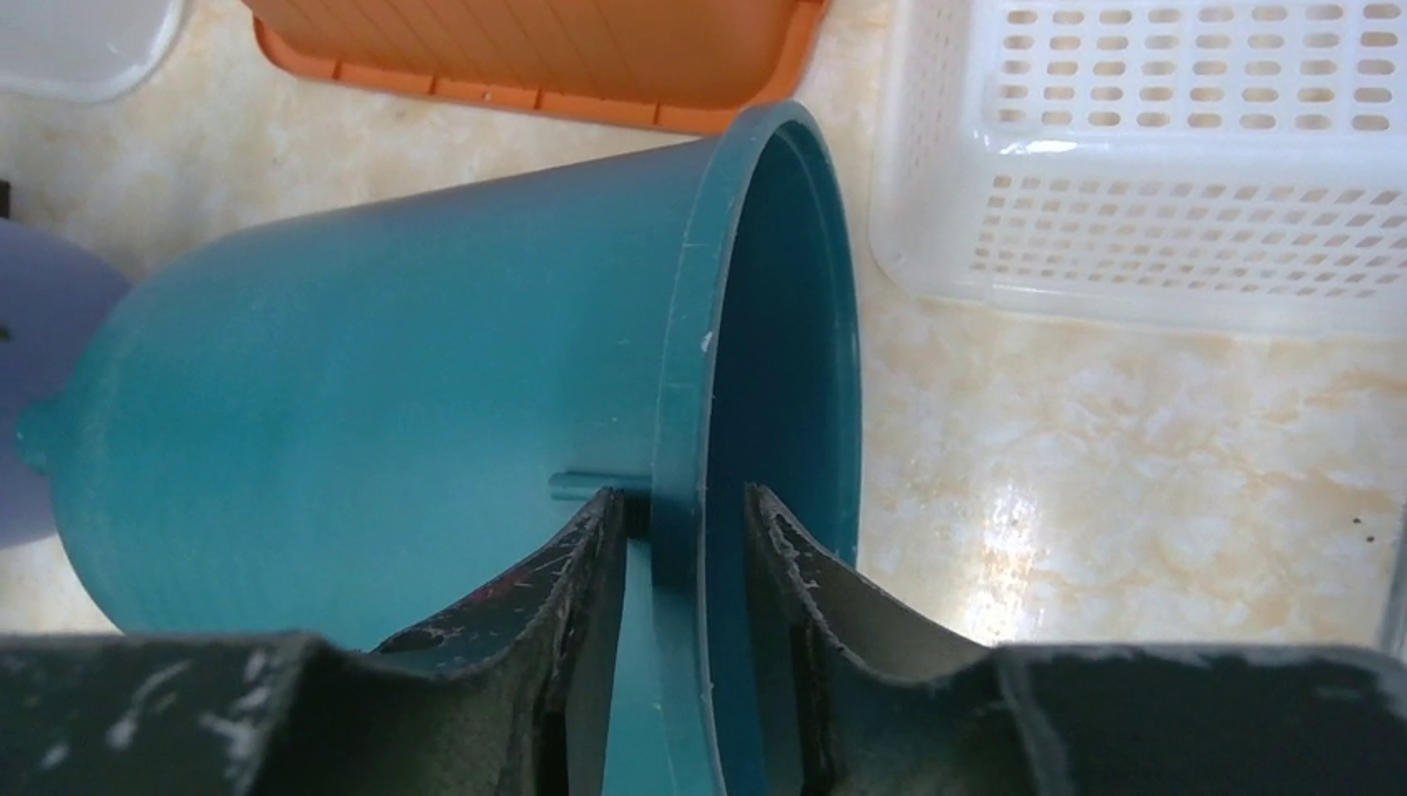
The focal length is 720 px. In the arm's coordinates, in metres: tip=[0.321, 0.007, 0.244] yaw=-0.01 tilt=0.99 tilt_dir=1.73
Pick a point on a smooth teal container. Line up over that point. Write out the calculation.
Smooth teal container: at (359, 398)
Spot straight below the gripper: (684, 501)
Error right in the image ≈ -0.086 m
Error up in the image ≈ 0.024 m
Image right, in the arm's axes = (cos(yaw), sin(yaw)) = (cos(-0.01), sin(-0.01)) = (1.000, -0.010)
Image up, in the arm's axes = (-sin(yaw), cos(yaw)) = (0.010, 1.000)
Move = error right × image right + error up × image up = -0.086 × (1.000, -0.010) + 0.024 × (0.010, 1.000) = (-0.086, 0.025) m
New position = tip + move = (0.321, 0.007) + (-0.086, 0.025) = (0.235, 0.032) m
Length of the move = √((-0.086)² + 0.025²) = 0.090 m
Lined up already (within 0.02 m)? 0.090 ≥ 0.02, so no
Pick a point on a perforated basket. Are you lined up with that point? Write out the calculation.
Perforated basket: at (1140, 161)
Spot straight below the gripper: (684, 501)
Error right in the image ≈ 0.133 m
Error up in the image ≈ 0.118 m
Image right, in the arm's axes = (cos(yaw), sin(yaw)) = (cos(-0.01), sin(-0.01)) = (1.000, -0.010)
Image up, in the arm's axes = (-sin(yaw), cos(yaw)) = (0.010, 1.000)
Move = error right × image right + error up × image up = 0.133 × (1.000, -0.010) + 0.118 × (0.010, 1.000) = (0.134, 0.117) m
New position = tip + move = (0.321, 0.007) + (0.134, 0.117) = (0.455, 0.124) m
Length of the move = √(0.134² + 0.117²) = 0.178 m
Lined up (within 0.02 m)? 0.178 ≥ 0.02, so no
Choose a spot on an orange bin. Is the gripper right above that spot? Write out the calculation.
Orange bin: at (661, 65)
Spot straight below the gripper: (684, 501)
Error right in the image ≈ -0.066 m
Error up in the image ≈ 0.217 m
Image right, in the arm's axes = (cos(yaw), sin(yaw)) = (cos(-0.01), sin(-0.01)) = (1.000, -0.010)
Image up, in the arm's axes = (-sin(yaw), cos(yaw)) = (0.010, 1.000)
Move = error right × image right + error up × image up = -0.066 × (1.000, -0.010) + 0.217 × (0.010, 1.000) = (-0.064, 0.218) m
New position = tip + move = (0.321, 0.007) + (-0.064, 0.218) = (0.257, 0.225) m
Length of the move = √((-0.064)² + 0.218²) = 0.227 m
Lined up (within 0.02 m)? 0.227 ≥ 0.02, so no
